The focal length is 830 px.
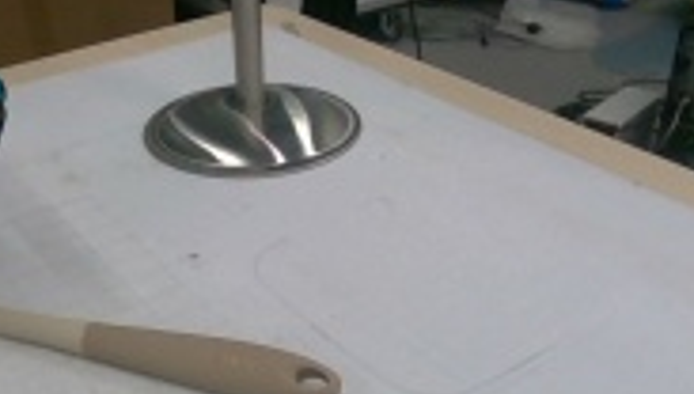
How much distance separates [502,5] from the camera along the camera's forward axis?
295.1 centimetres

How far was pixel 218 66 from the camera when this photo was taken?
2.253 ft

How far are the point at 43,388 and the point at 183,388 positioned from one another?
2.43 inches

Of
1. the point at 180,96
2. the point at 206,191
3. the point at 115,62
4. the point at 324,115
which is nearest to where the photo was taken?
the point at 206,191

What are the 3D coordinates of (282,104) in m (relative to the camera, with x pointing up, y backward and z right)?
(0.063, -0.580, -0.046)

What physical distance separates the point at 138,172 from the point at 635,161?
0.308 metres

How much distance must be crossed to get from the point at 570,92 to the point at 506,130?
1920 mm

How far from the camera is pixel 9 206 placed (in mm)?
478

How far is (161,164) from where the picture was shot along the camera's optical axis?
0.526m

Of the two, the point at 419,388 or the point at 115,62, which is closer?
the point at 419,388

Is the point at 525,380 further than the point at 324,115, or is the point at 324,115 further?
the point at 324,115

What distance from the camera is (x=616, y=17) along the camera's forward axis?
294.9cm

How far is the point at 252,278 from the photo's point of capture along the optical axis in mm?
415

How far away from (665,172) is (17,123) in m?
0.436

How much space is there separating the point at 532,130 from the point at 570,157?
0.160ft

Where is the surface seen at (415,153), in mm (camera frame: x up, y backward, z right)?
(27, -541, 41)

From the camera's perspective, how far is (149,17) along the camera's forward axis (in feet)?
7.200

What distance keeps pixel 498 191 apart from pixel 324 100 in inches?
6.03

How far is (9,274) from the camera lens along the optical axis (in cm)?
41.4

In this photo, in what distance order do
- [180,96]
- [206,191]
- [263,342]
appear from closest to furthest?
1. [263,342]
2. [206,191]
3. [180,96]

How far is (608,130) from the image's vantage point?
1741 mm

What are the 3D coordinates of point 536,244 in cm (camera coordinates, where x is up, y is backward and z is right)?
(-2.6, -44.8, 9.7)

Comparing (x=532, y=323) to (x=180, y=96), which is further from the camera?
(x=180, y=96)
